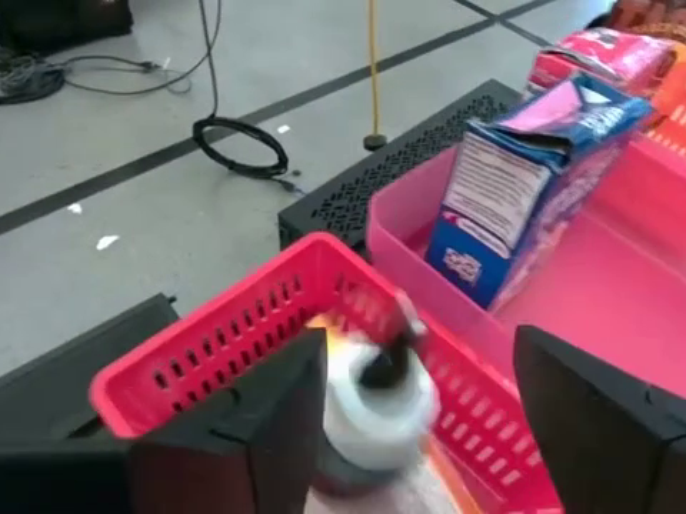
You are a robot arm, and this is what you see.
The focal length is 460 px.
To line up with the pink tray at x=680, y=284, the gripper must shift right.
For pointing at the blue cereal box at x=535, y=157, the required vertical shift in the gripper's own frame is up.
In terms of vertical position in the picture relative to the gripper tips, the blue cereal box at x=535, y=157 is further up.
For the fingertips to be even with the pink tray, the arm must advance 18.0 cm.
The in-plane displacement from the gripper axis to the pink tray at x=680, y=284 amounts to 18.8 cm to the right and 6.1 cm down.
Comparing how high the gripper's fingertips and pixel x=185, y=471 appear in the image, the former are higher.
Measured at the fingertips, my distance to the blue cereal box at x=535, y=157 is 9.0 cm.
